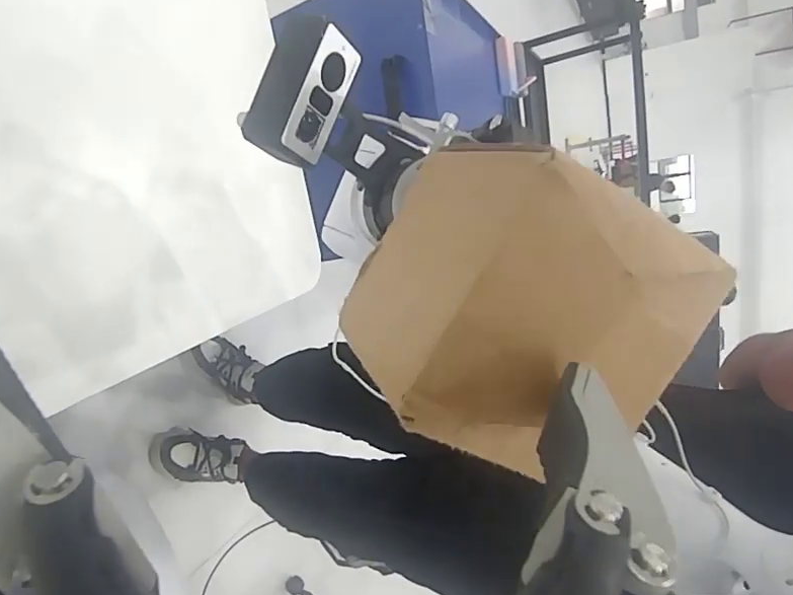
Question: What's the actual width across the cardboard @ (512, 266) (millimeters)? Reply in plain English.
Answer: Probably around 102 mm.

Question: What's the depth to the cardboard @ (512, 266) (millimeters)? Reply in plain English.
Answer: Maybe 125 mm.

